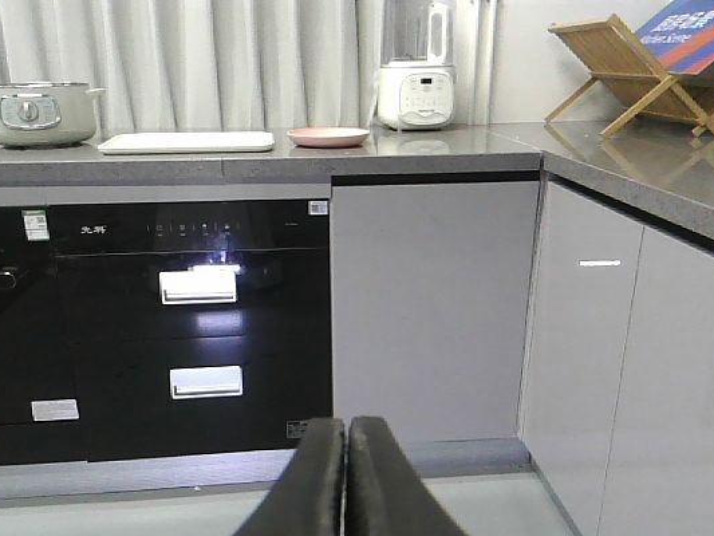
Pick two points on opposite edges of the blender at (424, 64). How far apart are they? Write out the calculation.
Actual size ~ 18.3 cm
Opposite edges: (382, 64), (452, 64)
Size in the image = 452 - 382 = 70 px
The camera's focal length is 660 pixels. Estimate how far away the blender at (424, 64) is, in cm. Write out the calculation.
Distance = focal length * actual size / size in the image = 660 * 18.3 / 70 = 172.5 cm
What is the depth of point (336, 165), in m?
1.372
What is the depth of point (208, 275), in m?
1.463
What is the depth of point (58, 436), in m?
1.566
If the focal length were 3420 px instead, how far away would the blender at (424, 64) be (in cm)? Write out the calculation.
Distance = focal length * actual size / size in the image = 3420 * 18.3 / 70 = 894.1 cm
